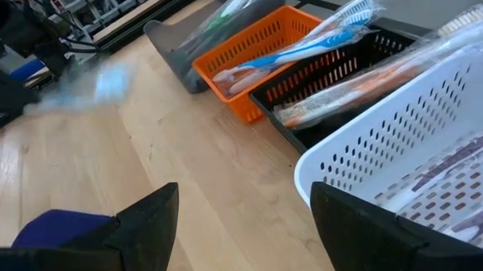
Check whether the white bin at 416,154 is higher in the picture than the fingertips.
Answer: yes
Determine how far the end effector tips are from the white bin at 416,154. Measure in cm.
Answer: 20.3 centimeters
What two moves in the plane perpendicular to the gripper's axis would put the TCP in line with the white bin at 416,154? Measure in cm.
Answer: right 16.2 centimeters and down 3.2 centimeters
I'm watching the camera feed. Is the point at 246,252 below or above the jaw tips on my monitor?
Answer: below
